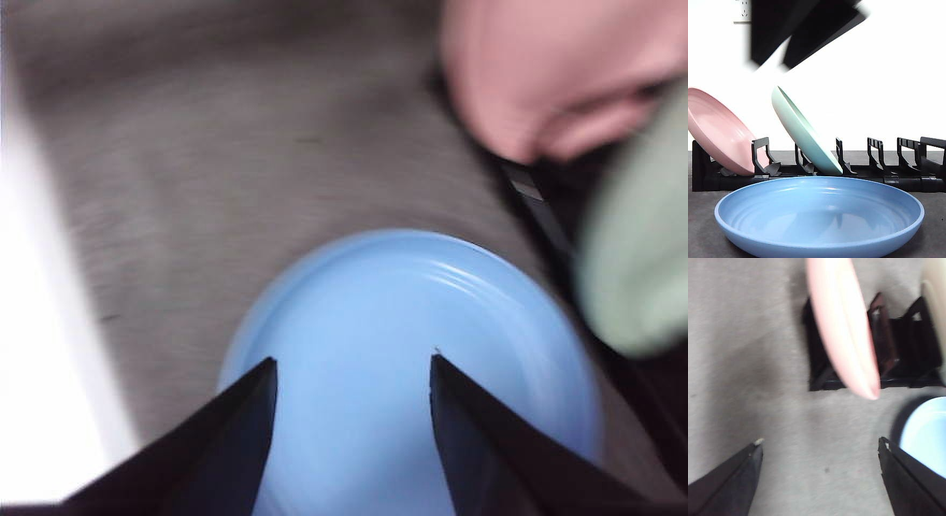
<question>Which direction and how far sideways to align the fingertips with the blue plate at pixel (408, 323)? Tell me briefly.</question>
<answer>3.2 centimetres right, approximately.</answer>
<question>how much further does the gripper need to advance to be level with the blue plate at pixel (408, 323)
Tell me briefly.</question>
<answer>Roughly 14.0 centimetres.</answer>
